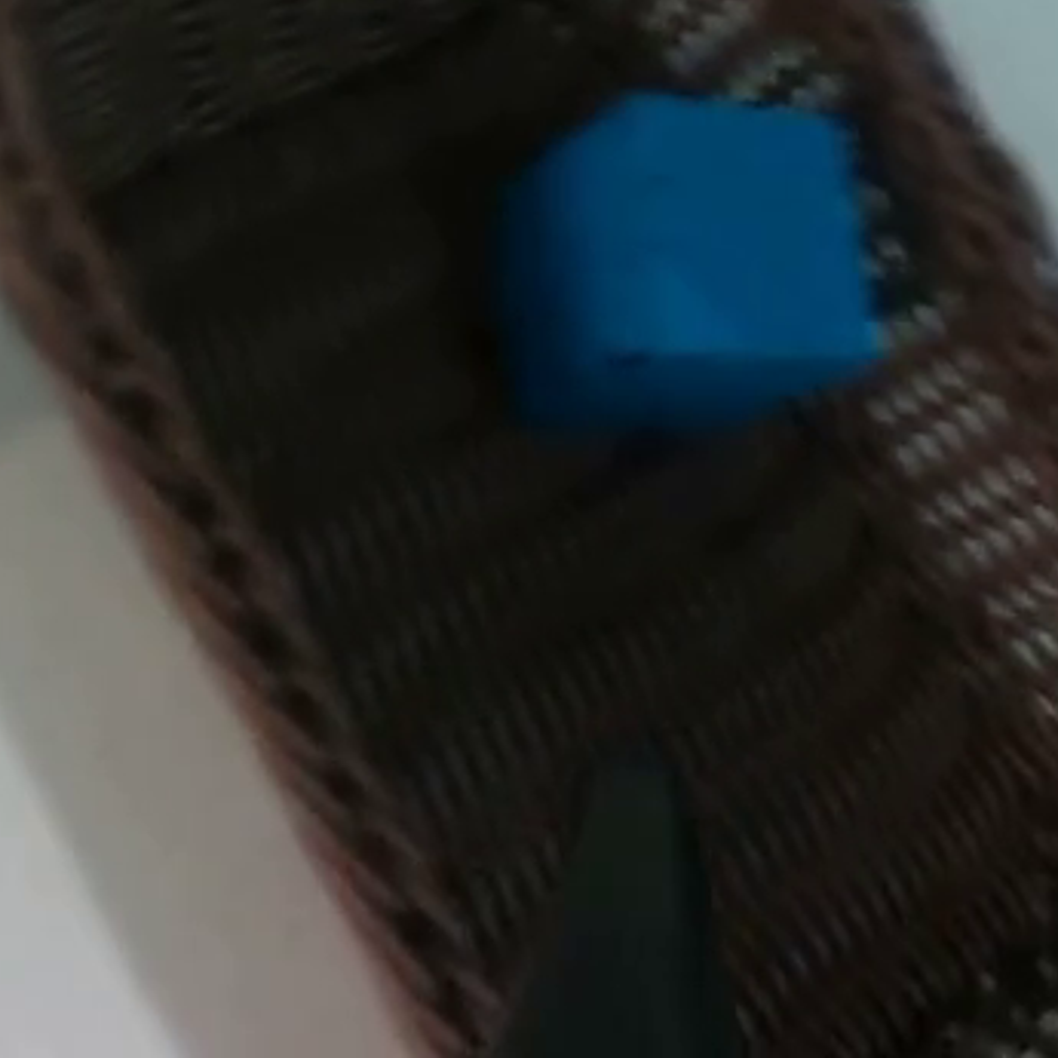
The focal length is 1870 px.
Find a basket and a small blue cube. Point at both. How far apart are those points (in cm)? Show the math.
Basket: pixel (964, 673), depth ≈ 39.4 cm
Small blue cube: pixel (679, 243), depth ≈ 32.9 cm
Gap in the image plane ≈ 10.9 cm
Depth gap = 39.4 - 32.9 = 6.5 cm
Straight-line distance = √(gap in the image plane² + depth gap²) = √(10.9² + 6.5²) = 12.7 cm
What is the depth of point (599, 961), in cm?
11.5
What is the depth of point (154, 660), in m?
0.342
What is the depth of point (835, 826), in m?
0.373
